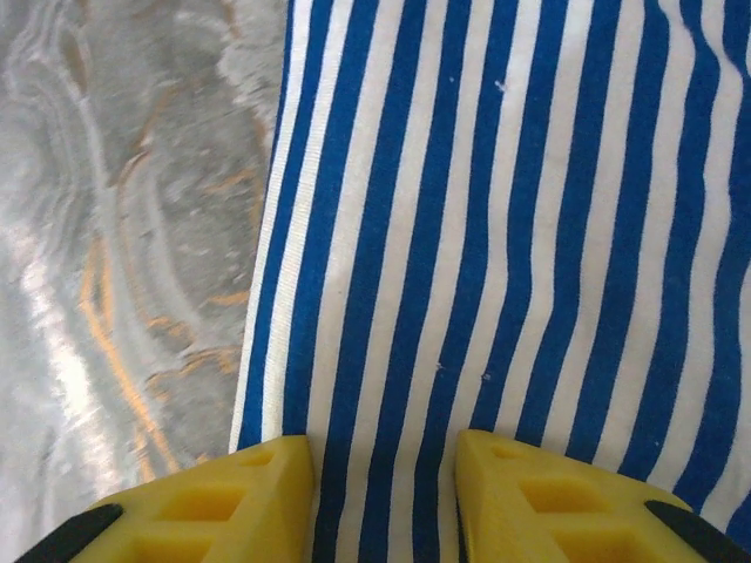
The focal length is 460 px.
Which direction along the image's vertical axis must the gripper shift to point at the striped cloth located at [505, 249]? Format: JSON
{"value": "up"}

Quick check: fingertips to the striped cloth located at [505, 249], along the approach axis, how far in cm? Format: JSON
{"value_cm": 1.3}

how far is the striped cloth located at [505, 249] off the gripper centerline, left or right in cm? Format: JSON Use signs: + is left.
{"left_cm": -2.4}

